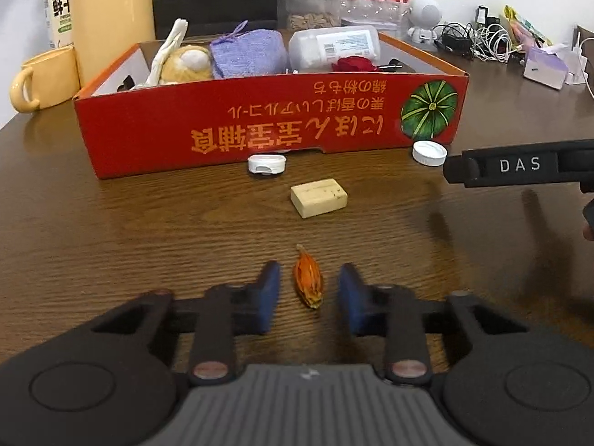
Which side edge of the image is the yellow thermos jug close to, left or right? Left
In a nearest-first ordering of the yellow thermos jug and the soap block at (324,196) by distance from the camera, would placing the soap block at (324,196) first be wrong or correct? Correct
To slide the yellow thermos jug away from the soap block at (324,196), which way should I push it, right or left, from the camera's view? Left
If you had to point to where the yellow mug isn't, would you point right or left of centre? Right
If a line-scan sensor read this frame column by column starting from the left edge, which would it capture first, the yellow mug or the soap block at (324,196)? The yellow mug
